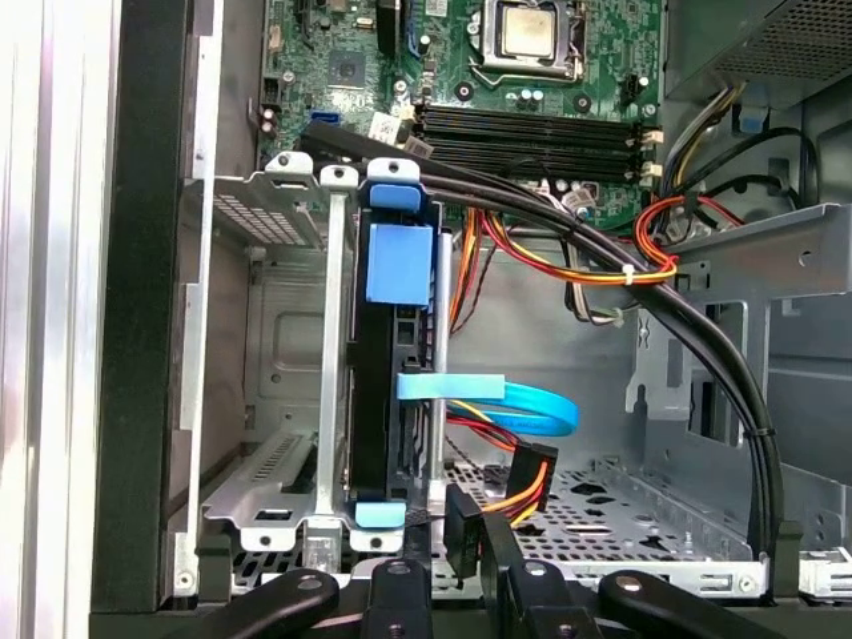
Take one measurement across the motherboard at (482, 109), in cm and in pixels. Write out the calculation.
Physical size ≈ 24.1 cm
Opposite edges: (262, 102), (655, 115)
Apparent size = √((655 - 262)² + (115 - 102)²) = 393 px
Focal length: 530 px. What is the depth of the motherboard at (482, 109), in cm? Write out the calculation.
Distance from the camera = focal length · physical size / apparent size = 530 · 24.1 / 393 = 32.5 cm
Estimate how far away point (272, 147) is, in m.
0.31
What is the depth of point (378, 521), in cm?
17.0
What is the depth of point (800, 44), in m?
0.28
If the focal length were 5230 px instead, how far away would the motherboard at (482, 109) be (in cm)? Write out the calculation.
Distance from the camera = focal length · physical size / apparent size = 5230 · 24.1 / 393 = 320.7 cm
